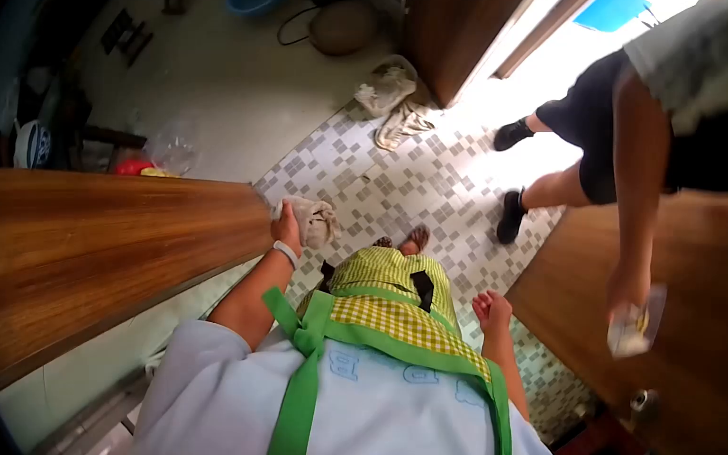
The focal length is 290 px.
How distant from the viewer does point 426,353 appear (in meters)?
0.247

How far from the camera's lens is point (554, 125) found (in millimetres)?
673

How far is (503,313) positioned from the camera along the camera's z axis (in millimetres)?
528

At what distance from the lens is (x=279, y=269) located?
479mm

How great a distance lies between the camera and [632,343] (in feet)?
1.018

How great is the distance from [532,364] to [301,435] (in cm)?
173.1

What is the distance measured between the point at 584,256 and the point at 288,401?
1147 mm

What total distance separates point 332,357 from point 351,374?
21 millimetres

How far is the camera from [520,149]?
3.988 ft

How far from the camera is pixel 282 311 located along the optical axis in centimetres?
27.2

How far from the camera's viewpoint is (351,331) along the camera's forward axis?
250 millimetres

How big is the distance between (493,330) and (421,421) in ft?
1.323

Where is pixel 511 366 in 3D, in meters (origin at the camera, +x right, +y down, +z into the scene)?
(0.255, 0.253, 0.430)

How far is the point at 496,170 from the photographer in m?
1.281

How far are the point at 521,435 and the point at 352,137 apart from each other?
128.1 cm

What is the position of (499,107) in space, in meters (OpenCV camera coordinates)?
(0.656, -0.591, 1.231)

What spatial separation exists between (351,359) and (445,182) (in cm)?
118.8

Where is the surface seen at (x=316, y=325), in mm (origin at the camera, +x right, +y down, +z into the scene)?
(-42, 85, 243)
